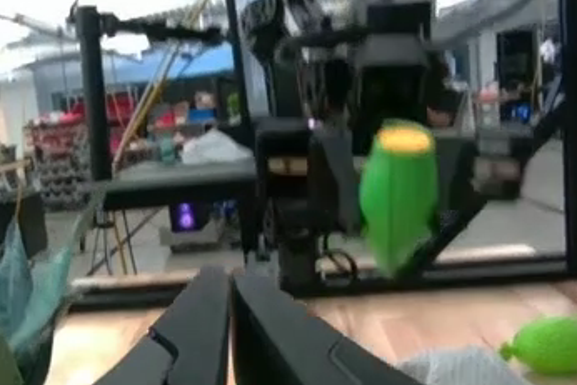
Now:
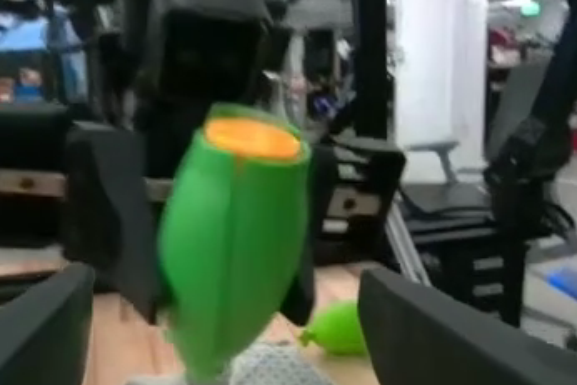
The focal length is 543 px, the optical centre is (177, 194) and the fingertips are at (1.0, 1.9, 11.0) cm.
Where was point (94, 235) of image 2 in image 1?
[324, 193]
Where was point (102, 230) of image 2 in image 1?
[329, 191]
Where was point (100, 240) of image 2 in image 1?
[328, 196]
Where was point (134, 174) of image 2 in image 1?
[347, 158]
